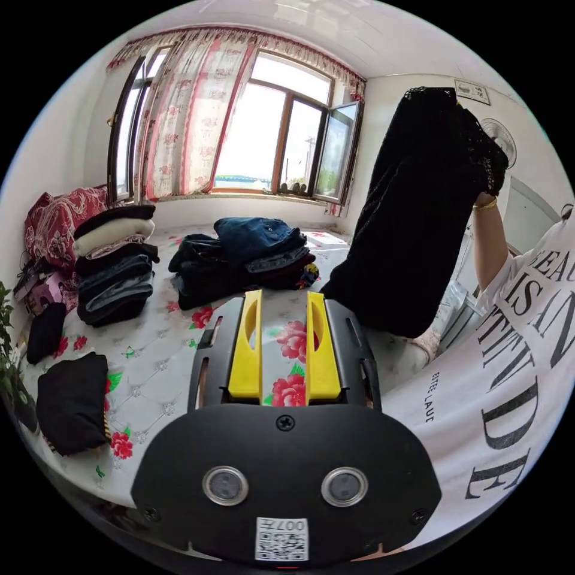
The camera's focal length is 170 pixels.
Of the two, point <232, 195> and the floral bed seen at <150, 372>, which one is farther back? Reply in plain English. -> Of point <232, 195> and the floral bed seen at <150, 372>, the camera is farther from point <232, 195>.
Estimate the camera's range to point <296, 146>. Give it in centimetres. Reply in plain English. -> From where the picture was taken, point <296, 146> is about 174.7 cm away.
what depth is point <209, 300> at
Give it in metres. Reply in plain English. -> Relative to the camera, point <209, 300> sits at a depth of 0.696 m.
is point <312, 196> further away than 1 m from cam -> yes
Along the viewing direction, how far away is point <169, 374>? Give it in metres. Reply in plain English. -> Point <169, 374> is at a depth of 0.409 m.
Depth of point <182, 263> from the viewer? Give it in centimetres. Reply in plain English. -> Point <182, 263> has a depth from the camera of 64.4 cm.
